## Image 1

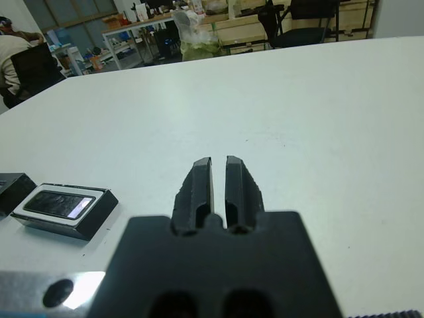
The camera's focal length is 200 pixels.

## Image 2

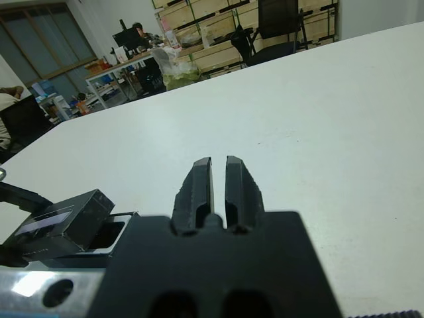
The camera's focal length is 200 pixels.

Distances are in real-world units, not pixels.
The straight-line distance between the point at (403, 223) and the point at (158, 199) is 23.3 cm.
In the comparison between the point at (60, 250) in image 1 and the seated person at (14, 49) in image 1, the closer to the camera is the point at (60, 250) in image 1.
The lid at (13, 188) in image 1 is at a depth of 25.2 cm.
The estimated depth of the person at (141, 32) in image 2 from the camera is 333.8 cm.
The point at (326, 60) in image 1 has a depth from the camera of 40.2 cm.
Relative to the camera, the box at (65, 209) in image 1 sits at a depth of 19.6 cm.
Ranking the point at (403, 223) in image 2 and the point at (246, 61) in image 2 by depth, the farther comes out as the point at (246, 61) in image 2.
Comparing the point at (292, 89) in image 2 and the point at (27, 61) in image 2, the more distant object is the point at (27, 61) in image 2.
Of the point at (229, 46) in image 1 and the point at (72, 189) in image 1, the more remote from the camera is the point at (229, 46) in image 1.
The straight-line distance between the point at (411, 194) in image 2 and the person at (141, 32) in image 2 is 423.4 cm.
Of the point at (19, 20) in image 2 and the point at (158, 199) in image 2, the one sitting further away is the point at (19, 20) in image 2.
